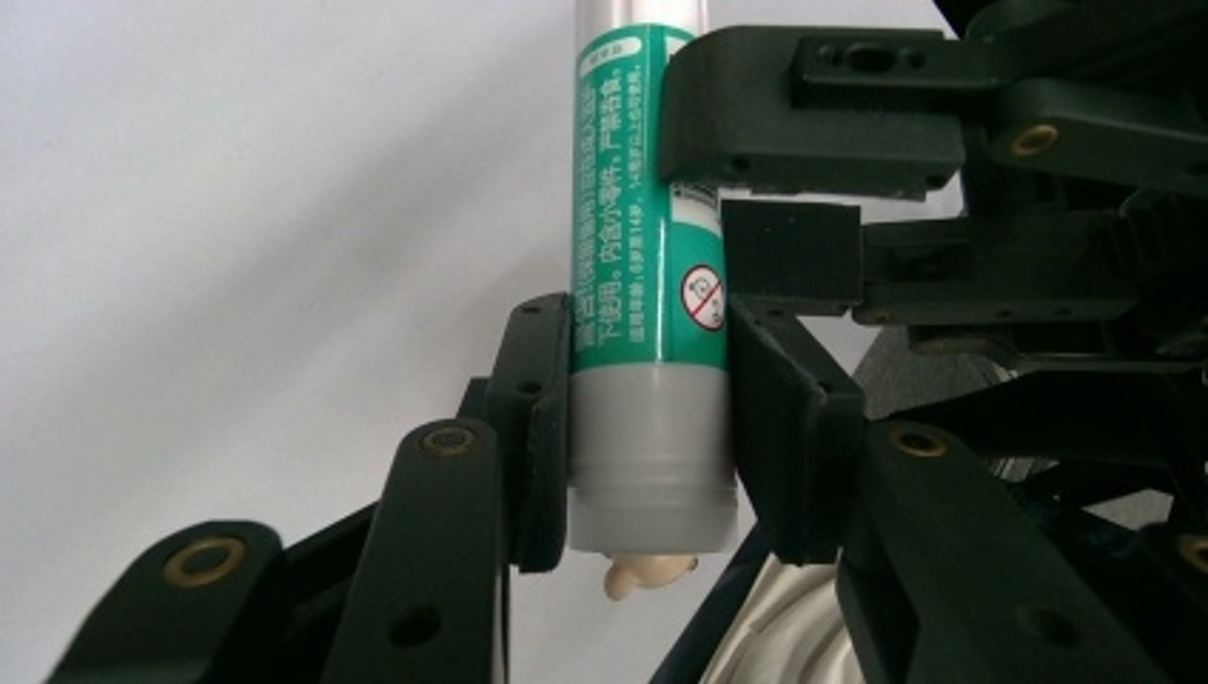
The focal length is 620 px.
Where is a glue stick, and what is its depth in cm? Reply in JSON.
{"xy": [651, 471], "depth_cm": 7.7}
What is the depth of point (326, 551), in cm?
6.5
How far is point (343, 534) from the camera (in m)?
0.07
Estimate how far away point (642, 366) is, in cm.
8.0
